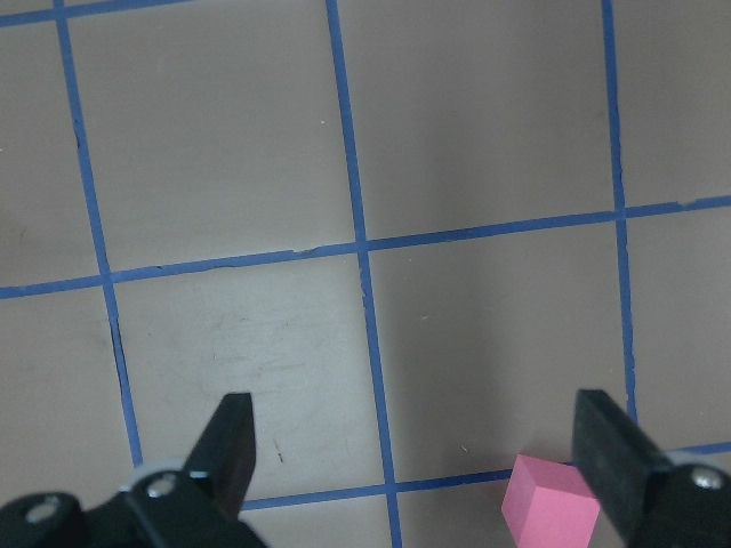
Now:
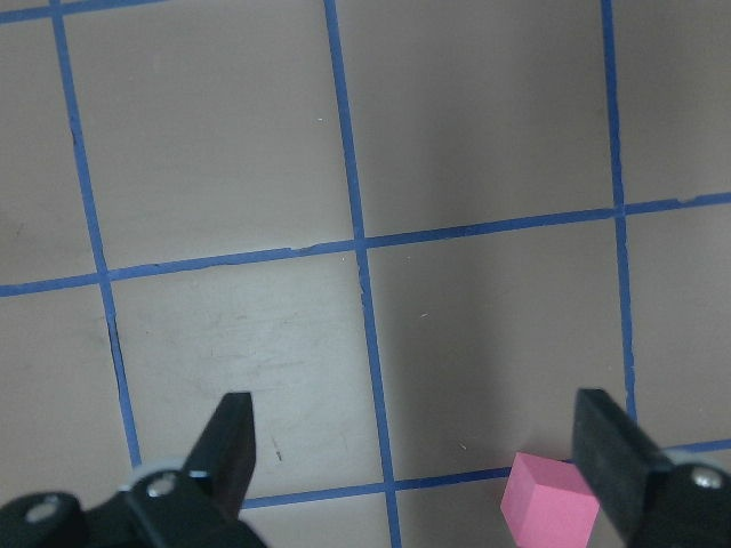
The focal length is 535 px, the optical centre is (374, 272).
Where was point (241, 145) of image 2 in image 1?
[244, 148]
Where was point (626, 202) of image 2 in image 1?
[627, 205]
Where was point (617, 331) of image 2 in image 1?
[618, 334]
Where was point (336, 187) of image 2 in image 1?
[338, 190]
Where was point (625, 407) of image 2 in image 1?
[625, 408]
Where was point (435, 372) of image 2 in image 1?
[436, 374]
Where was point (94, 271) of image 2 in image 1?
[97, 273]
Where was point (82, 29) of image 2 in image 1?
[86, 32]
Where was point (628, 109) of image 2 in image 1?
[629, 112]
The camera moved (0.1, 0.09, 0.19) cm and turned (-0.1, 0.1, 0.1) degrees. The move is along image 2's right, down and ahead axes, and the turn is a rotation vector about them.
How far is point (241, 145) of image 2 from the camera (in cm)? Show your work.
In image 1: (244, 148)
Lens distortion: small
Corrected for the turn = (244, 148) rotated by (0.1, -0.1, -0.1) degrees = (243, 147)
Shift in x = 243 − 241 = 2 px, too small to triangulate
Estimated depth ≈ 47.7 cm
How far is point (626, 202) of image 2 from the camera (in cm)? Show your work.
In image 1: (627, 205)
Lens distortion: small
Corrected for the turn = (627, 205) rotated by (0.1, -0.1, -0.1) degrees = (626, 204)
Shift in y = 204 − 202 = 2 px, too small to triangulate
Estimated depth ≈ 48.6 cm
